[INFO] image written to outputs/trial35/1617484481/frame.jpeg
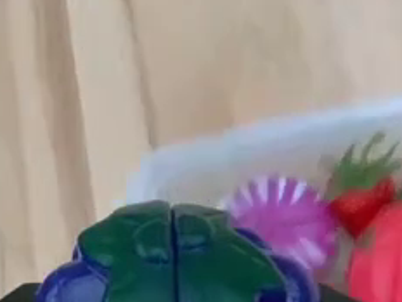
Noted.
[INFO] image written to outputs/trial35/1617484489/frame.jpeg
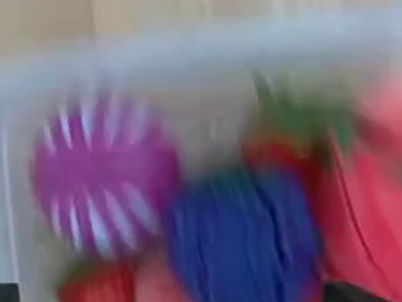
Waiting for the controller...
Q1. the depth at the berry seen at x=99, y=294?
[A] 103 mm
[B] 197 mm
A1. [B]

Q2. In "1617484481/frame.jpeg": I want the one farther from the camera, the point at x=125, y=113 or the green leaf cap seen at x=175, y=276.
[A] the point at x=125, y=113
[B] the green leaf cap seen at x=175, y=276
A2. [A]

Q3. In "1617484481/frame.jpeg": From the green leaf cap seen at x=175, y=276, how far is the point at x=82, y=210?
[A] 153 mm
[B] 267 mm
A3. [B]

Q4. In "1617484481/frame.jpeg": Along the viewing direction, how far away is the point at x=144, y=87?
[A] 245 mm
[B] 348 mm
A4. [B]

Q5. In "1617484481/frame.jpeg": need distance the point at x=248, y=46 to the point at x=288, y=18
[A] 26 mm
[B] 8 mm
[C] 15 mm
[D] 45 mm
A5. [A]

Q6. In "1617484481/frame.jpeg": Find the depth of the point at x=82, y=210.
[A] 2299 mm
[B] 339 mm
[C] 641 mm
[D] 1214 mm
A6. [B]

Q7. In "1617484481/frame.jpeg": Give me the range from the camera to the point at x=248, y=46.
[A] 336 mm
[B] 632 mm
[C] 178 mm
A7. [A]

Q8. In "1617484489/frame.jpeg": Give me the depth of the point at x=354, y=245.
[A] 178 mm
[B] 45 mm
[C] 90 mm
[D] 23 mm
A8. [A]

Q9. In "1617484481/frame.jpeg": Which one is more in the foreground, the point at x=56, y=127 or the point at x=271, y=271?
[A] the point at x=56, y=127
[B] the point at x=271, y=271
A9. [B]

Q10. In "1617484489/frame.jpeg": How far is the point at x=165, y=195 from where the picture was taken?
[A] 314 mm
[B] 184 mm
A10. [B]

